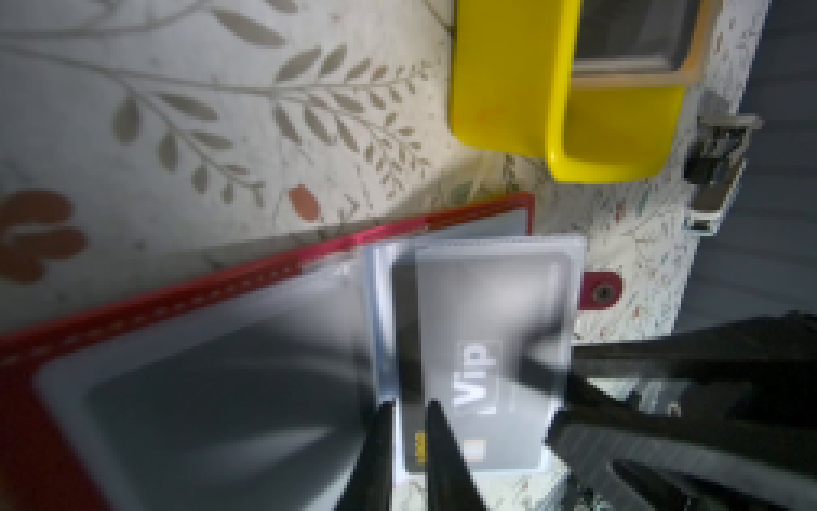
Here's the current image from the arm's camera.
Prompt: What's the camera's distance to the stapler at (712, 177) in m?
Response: 0.281 m

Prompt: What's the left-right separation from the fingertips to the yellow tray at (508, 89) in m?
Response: 0.025 m right

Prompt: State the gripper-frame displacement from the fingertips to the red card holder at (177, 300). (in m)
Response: 0.047 m left, then 0.054 m up, then 0.014 m back

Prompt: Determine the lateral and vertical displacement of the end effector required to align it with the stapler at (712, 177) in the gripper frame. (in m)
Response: 0.300 m right, then 0.026 m up

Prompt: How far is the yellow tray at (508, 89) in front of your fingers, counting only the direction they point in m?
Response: 0.018 m

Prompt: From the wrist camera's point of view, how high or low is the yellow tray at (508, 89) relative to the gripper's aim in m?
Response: 0.091 m up

